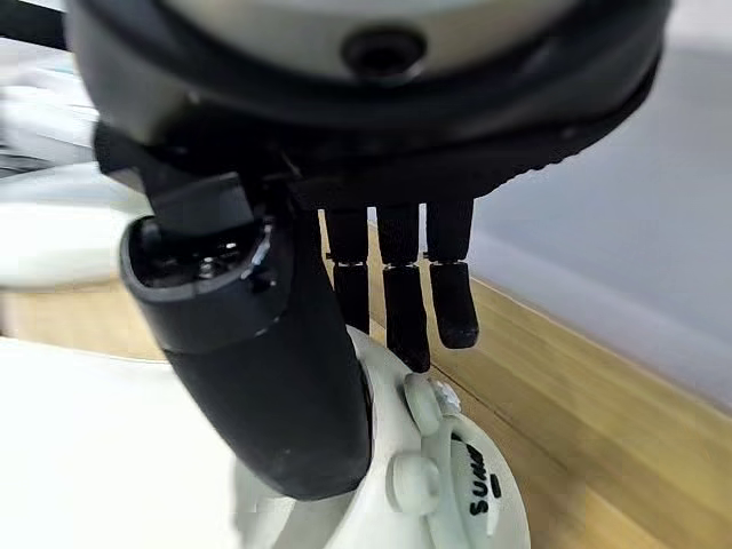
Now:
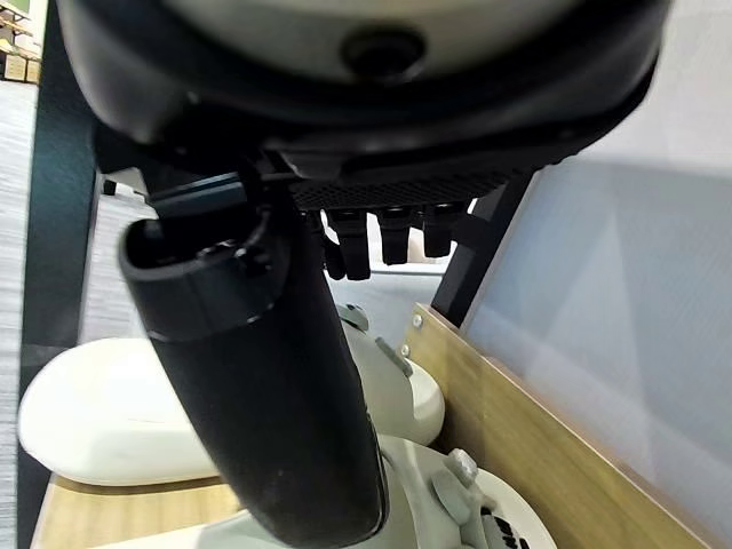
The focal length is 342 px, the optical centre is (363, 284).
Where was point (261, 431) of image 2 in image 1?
on the gripper
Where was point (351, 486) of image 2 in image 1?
on the gripper
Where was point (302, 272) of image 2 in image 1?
on the gripper
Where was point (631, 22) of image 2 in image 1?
on the gripper
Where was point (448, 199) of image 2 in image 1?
on the gripper
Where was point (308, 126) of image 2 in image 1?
on the gripper
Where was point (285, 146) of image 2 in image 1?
on the gripper
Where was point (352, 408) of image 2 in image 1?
on the gripper
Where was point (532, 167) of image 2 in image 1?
on the gripper
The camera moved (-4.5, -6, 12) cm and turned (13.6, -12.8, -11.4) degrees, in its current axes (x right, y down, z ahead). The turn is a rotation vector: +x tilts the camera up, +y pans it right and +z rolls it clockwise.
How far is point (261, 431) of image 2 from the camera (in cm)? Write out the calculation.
Same point in image 1: it moves with the camera, so can't triangulate
Depth by eye ≈ 6.7 cm
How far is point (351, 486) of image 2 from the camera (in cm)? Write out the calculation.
Same point in image 1: it moves with the camera, so can't triangulate
Depth by eye ≈ 8.0 cm
